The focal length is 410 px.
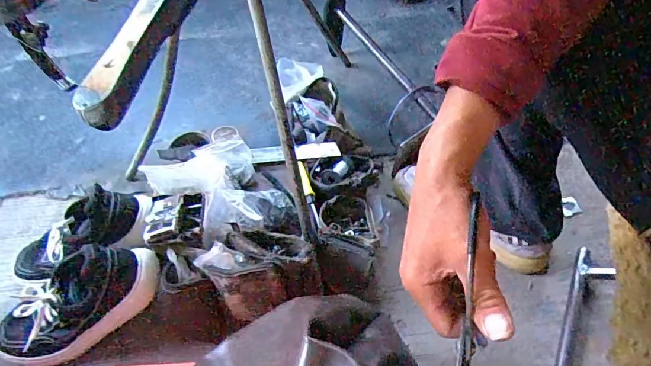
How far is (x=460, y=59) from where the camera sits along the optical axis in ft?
1.094

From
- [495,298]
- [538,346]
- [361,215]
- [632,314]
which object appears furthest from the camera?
[361,215]

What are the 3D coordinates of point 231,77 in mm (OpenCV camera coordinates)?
(-195, -219, 861)

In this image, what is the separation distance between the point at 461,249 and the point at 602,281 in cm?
43.8

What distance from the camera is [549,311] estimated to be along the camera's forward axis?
1.875ft

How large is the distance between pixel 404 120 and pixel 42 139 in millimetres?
637

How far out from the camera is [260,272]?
52.7 centimetres

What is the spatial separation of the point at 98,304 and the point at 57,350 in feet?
0.282

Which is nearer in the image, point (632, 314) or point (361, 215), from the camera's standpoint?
point (632, 314)

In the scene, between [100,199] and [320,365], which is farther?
[100,199]

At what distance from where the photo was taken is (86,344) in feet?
1.811

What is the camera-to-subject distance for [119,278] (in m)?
0.543

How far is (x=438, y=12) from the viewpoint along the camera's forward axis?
0.959 meters

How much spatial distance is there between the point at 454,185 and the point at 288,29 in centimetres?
74.8

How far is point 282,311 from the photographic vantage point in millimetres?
424

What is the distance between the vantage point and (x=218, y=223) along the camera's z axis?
555 millimetres

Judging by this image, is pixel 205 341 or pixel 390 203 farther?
pixel 390 203

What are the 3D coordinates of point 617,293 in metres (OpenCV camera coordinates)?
(0.260, 0.098, 0.361)

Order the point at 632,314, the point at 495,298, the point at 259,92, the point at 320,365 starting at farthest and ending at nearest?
the point at 259,92 → the point at 632,314 → the point at 320,365 → the point at 495,298

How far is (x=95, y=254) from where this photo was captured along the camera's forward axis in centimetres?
54.9

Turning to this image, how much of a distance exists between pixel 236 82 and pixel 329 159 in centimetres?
31.0

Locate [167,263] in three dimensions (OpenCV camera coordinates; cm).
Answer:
(-21.1, 10.8, 55.2)

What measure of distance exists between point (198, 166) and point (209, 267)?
168 mm
